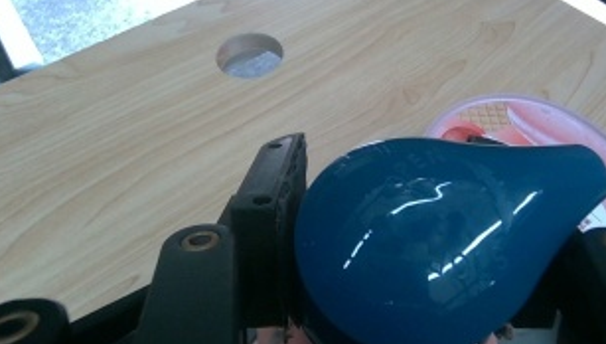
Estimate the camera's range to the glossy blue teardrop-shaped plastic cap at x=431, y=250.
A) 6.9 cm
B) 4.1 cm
A
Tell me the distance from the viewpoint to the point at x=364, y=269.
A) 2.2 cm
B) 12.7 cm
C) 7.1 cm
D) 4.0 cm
C
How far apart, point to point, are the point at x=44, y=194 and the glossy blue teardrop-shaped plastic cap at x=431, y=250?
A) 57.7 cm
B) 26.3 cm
B
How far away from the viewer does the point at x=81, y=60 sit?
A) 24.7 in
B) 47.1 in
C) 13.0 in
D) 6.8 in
C
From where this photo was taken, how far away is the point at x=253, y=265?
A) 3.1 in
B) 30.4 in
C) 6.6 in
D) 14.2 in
A
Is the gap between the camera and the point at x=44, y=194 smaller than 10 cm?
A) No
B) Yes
A
